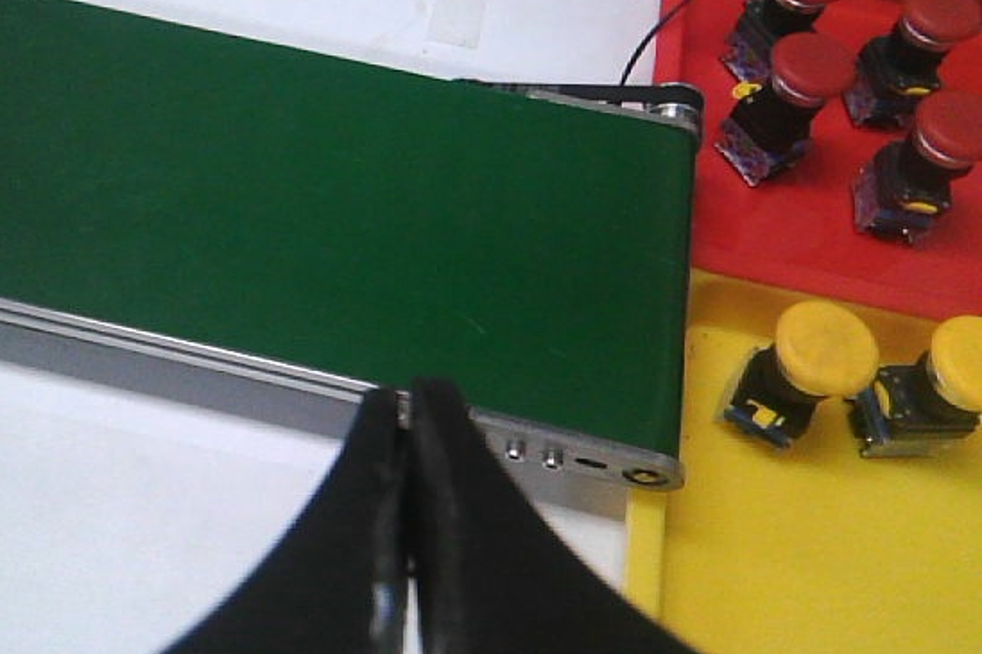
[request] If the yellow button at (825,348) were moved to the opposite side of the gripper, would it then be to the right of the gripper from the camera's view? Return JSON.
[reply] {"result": "no"}
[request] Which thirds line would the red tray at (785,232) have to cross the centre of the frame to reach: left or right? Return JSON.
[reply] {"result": "left"}
